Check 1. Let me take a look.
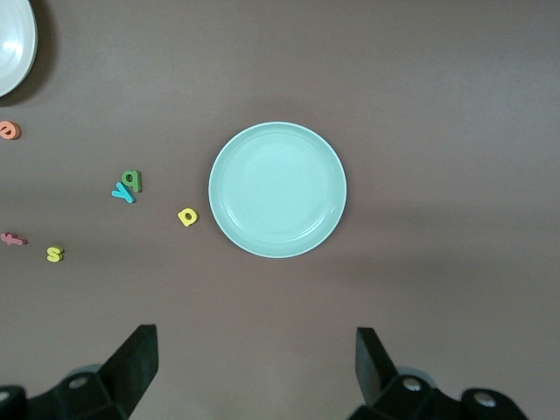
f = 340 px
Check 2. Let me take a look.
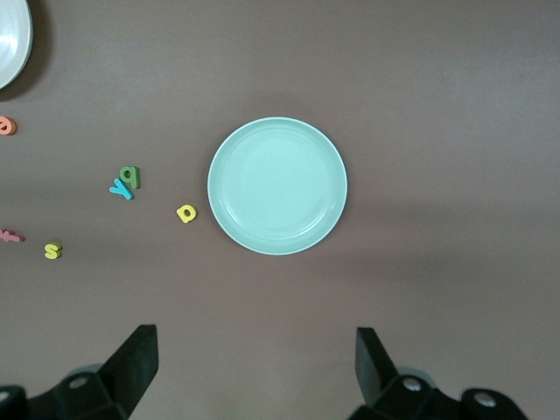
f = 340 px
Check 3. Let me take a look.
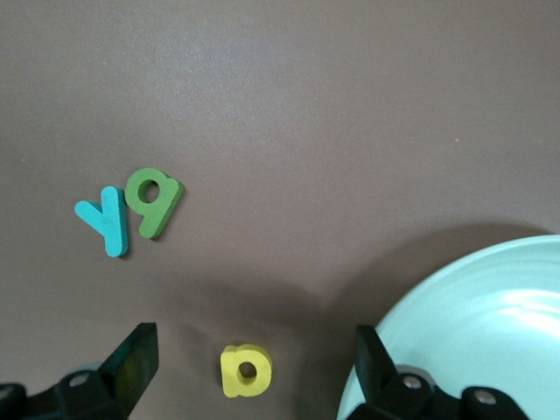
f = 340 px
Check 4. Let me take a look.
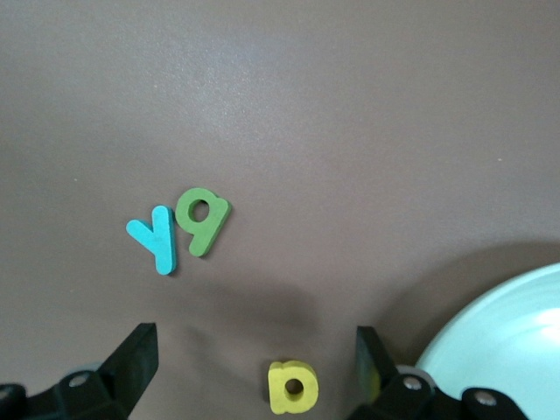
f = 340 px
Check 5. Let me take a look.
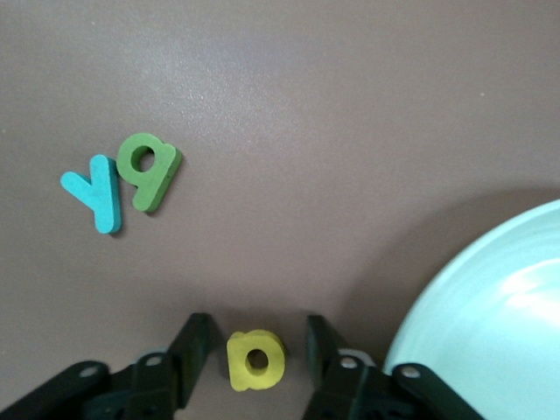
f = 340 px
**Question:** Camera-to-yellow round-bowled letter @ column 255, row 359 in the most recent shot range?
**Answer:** Along the camera's viewing axis, the yellow round-bowled letter @ column 255, row 359 in the most recent shot is 0.154 m out.

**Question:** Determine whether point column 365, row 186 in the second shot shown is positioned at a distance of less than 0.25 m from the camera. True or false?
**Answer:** false

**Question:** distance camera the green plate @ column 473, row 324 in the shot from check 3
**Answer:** The distance between the lens and the green plate @ column 473, row 324 in the shot from check 3 is 0.167 m.

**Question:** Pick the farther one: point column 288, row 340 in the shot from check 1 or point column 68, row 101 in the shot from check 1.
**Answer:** Of the pair point column 288, row 340 in the shot from check 1 and point column 68, row 101 in the shot from check 1, the one farther out is point column 288, row 340 in the shot from check 1.

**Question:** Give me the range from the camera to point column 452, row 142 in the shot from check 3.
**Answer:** Point column 452, row 142 in the shot from check 3 lies at roughly 0.172 m from the camera.

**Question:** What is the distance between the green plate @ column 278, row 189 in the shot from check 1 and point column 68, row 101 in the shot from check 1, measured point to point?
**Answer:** Straight-line distance, the green plate @ column 278, row 189 in the shot from check 1 to point column 68, row 101 in the shot from check 1: 0.331 m.

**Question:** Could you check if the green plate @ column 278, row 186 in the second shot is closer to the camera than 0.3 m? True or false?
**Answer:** false

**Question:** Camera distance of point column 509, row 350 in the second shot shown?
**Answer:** The distance from the camera to point column 509, row 350 in the second shot shown is 0.567 m.

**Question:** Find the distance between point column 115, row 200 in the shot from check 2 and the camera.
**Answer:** The camera depth at point column 115, row 200 in the shot from check 2 is 0.514 m.

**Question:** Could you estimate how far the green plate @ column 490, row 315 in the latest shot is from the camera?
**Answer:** The camera is separated from the green plate @ column 490, row 315 in the latest shot by 0.145 m.

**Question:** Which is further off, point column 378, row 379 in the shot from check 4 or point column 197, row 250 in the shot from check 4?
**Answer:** Of the pair point column 378, row 379 in the shot from check 4 and point column 197, row 250 in the shot from check 4, the one farther out is point column 197, row 250 in the shot from check 4.

